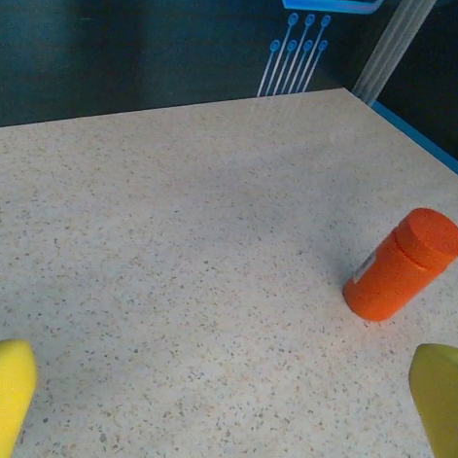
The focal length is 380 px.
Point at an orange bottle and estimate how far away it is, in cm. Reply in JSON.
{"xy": [426, 241], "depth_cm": 29.6}
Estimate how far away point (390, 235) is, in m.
0.33
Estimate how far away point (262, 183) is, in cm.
47.5
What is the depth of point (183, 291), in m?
0.34
